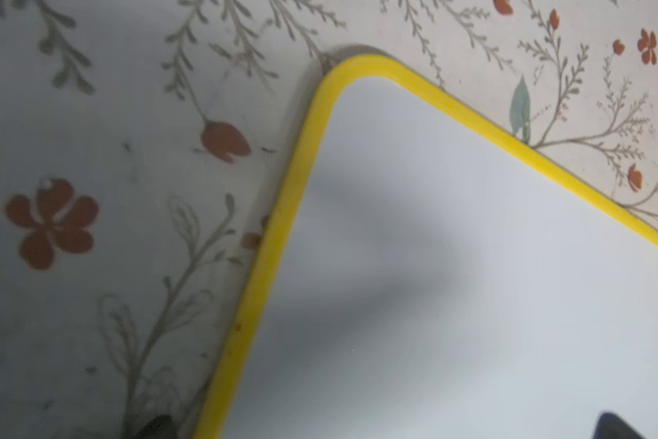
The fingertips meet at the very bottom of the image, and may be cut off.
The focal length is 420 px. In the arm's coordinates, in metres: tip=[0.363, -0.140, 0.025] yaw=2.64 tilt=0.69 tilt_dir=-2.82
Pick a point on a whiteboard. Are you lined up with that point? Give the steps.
Whiteboard: pixel (463, 310)
Going straight down, the gripper lands at: (339, 394)
Error right in the picture ≈ 0.043 m
Error up in the picture ≈ 0.017 m
Picture right, in the arm's axes = (cos(yaw), sin(yaw)) = (cos(2.64), sin(2.64)) = (-0.877, 0.481)
Picture up, in the arm's axes = (-sin(yaw), cos(yaw)) = (-0.481, -0.877)
Move = error right × picture right + error up × picture up = 0.043 × (-0.877, 0.481) + 0.017 × (-0.481, -0.877) = (-0.046, 0.006) m
Goal = tip + move = (0.363, -0.140) + (-0.046, 0.006) = (0.317, -0.134) m
Length of the move = √((-0.046)² + 0.006²) = 0.046 m
Lined up (within 0.02 m)? 0.046 ≥ 0.02, so no
